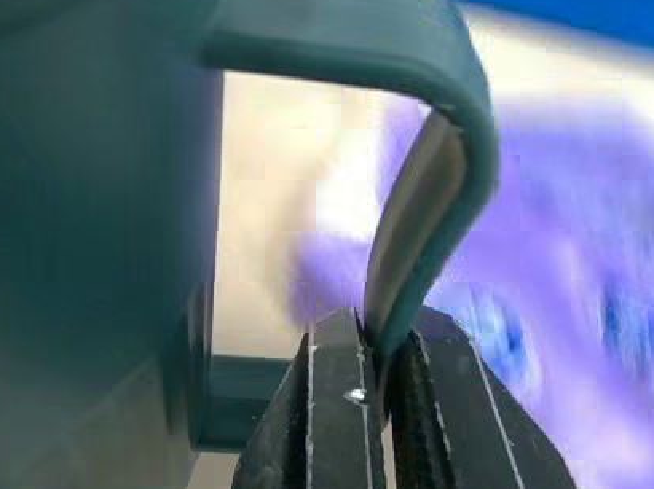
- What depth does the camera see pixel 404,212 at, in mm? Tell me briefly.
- The depth of pixel 404,212 is 74 millimeters.
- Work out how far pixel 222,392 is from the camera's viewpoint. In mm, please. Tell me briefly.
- Pixel 222,392 lies at roughly 106 millimeters from the camera.
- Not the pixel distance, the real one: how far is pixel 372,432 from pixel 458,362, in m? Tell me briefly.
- A string stretched from pixel 372,432 to pixel 458,362 would measure 0.014 meters.
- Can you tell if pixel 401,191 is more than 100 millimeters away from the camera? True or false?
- false
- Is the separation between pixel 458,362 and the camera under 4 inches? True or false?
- true
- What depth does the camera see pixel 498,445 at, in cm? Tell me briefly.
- In this image, the depth of pixel 498,445 is roughly 6.4 centimeters.
